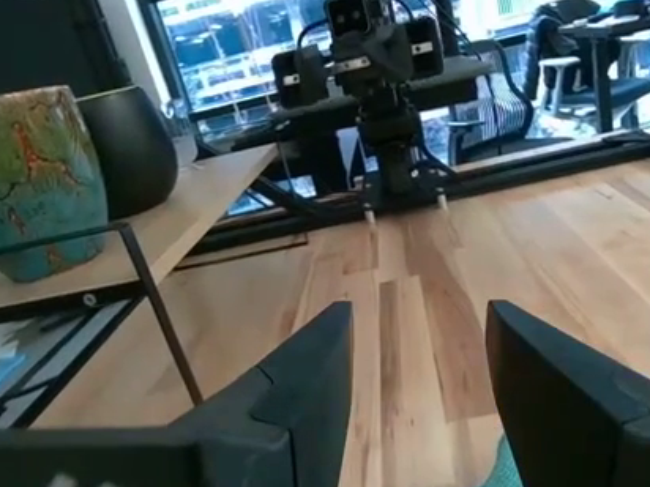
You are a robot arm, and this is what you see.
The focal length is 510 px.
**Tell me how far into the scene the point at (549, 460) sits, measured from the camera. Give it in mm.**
75 mm

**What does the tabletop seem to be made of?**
Light wood

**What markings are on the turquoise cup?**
It has a mottled glaze with branching reddish-brown, crack-like marks.

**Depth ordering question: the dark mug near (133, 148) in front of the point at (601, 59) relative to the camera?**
yes

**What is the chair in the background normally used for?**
Sitting on

